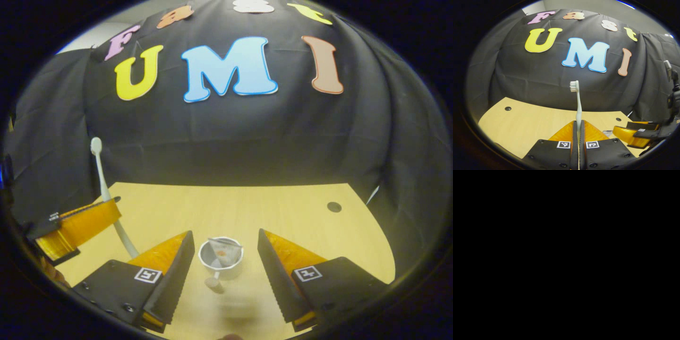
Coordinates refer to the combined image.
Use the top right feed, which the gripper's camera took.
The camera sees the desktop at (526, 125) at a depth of 363 mm.
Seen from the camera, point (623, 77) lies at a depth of 630 mm.
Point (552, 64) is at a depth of 623 mm.
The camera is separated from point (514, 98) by 673 mm.
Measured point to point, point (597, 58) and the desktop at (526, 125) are 808 mm apart.
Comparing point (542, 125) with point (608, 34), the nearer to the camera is point (542, 125).
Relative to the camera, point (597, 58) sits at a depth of 608 mm.
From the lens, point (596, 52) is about 599 mm away.
